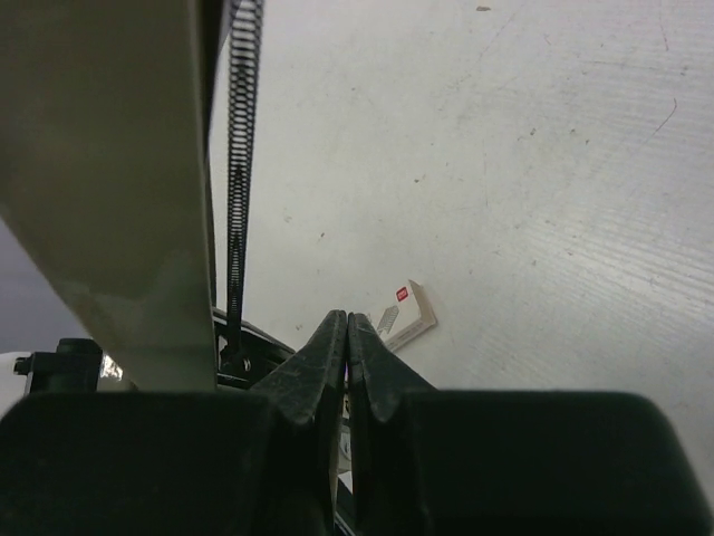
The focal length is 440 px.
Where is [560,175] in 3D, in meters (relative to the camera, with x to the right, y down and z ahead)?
(0.119, -0.052, 0.253)

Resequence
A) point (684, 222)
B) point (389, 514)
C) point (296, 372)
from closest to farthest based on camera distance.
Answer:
1. point (389, 514)
2. point (296, 372)
3. point (684, 222)

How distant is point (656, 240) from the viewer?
21.5 centimetres

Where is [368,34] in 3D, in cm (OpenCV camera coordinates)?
(1.3, -20.9, 39.3)

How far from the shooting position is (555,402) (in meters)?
0.034

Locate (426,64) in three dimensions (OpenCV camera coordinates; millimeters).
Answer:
(56, -157, 339)

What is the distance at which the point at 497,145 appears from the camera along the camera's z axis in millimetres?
284

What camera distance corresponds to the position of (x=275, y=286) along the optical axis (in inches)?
15.98

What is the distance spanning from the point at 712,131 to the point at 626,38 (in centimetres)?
7.4

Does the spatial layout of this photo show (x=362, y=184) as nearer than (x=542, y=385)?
No

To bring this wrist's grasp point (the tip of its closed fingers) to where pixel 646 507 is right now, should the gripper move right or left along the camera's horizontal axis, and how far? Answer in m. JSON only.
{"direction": "right", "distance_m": 0.022}

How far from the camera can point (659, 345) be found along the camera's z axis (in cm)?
20.5

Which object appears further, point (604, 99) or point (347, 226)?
point (347, 226)

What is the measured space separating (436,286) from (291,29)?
355 millimetres

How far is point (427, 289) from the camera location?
296 mm

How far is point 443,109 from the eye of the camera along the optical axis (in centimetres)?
31.9

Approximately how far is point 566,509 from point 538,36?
12.52 inches

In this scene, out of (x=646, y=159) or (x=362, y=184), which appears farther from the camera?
(x=362, y=184)

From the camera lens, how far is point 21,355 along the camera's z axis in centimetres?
34.5

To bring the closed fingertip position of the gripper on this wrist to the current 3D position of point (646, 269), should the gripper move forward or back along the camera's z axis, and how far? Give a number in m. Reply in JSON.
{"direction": "forward", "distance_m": 0.066}

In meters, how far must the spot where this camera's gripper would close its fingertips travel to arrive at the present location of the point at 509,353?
0.140

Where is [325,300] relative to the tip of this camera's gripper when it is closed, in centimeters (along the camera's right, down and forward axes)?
(-2.1, 0.9, 20.9)

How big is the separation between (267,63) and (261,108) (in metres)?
0.058

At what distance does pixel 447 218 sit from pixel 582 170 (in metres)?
0.086

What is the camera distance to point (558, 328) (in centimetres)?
23.6

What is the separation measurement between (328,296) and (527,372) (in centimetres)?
16.7

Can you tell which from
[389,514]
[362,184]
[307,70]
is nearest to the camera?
[389,514]
